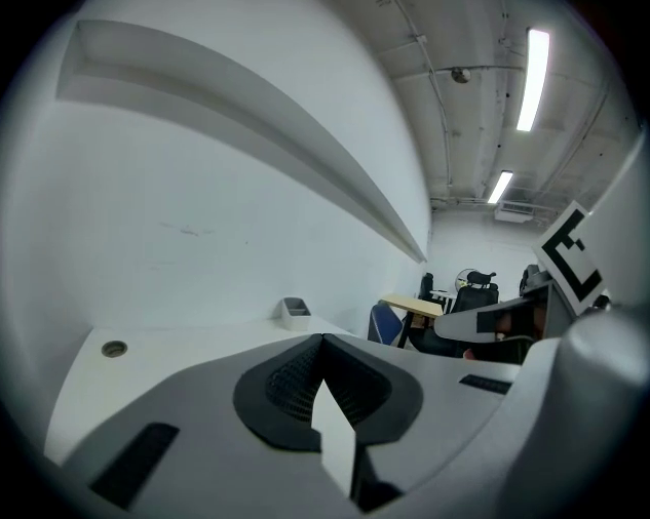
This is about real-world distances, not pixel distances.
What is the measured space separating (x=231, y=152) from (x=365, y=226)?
31.62 inches

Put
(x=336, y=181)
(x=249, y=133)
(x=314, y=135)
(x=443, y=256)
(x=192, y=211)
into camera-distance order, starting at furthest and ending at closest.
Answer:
(x=443, y=256) > (x=336, y=181) > (x=314, y=135) > (x=249, y=133) > (x=192, y=211)

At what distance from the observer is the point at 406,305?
128.5cm

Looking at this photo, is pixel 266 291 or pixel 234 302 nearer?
pixel 234 302

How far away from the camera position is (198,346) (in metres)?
0.28

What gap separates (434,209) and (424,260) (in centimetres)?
153.4

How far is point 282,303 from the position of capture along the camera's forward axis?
21.84 inches

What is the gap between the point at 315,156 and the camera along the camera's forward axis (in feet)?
1.78

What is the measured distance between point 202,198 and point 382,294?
57.90 inches

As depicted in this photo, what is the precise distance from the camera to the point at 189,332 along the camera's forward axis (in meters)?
0.30

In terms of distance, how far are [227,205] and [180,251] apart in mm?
171

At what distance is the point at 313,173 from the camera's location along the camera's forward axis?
0.57 meters

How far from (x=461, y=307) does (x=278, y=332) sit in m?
1.57

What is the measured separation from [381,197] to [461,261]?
144.76 inches

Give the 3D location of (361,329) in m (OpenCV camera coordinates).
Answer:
(0.302, 0.575, 1.182)

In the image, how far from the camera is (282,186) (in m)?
0.48

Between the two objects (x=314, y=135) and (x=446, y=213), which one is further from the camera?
(x=446, y=213)

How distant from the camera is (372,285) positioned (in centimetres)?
118.0

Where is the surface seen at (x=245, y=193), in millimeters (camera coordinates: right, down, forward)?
(-227, -192, 397)

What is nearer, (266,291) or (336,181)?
(266,291)

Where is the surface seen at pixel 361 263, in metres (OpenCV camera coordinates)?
(0.241, 0.024, 0.993)

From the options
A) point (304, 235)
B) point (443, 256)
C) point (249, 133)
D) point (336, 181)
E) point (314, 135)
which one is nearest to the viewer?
point (249, 133)

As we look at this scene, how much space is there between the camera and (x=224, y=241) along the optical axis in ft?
1.24
